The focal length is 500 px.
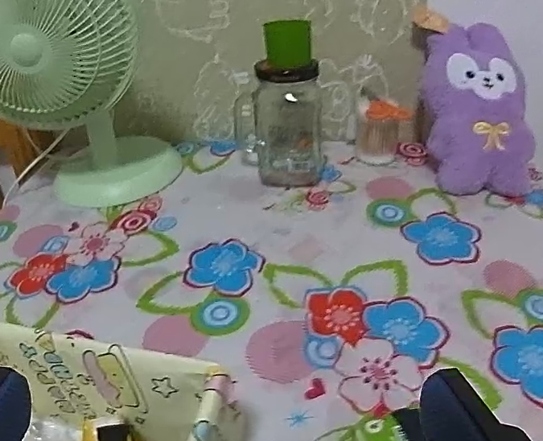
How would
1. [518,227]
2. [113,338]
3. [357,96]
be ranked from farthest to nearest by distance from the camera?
[357,96] > [518,227] > [113,338]

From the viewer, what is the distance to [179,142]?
0.720m

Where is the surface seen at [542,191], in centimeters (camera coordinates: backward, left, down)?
(-54.9, -33.7, -3.7)

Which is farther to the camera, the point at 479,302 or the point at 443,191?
the point at 443,191

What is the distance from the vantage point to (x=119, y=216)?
545mm

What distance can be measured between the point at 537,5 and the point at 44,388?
699 mm

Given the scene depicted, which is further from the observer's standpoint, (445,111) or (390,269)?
(445,111)

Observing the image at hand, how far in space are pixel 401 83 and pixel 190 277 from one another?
1.307 feet

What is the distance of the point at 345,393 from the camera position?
0.330 m

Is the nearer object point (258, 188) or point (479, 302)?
point (479, 302)

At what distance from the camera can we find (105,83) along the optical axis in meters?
0.471

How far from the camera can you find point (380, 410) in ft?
1.033

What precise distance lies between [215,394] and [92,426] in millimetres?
79

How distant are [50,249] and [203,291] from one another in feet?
0.629

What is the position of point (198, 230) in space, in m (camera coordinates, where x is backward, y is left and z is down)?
(-0.511, 0.076, 0.010)

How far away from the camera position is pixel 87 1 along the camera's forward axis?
1.341 ft

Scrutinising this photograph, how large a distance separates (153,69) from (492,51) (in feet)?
1.499

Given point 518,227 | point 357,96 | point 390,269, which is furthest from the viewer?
point 357,96

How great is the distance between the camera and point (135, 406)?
0.255 meters

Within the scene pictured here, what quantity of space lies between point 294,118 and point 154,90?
0.836 ft

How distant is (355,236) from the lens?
1.603ft

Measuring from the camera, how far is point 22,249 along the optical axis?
49.7 cm

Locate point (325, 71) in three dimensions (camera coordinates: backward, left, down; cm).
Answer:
(-64.5, -7.5, -20.0)
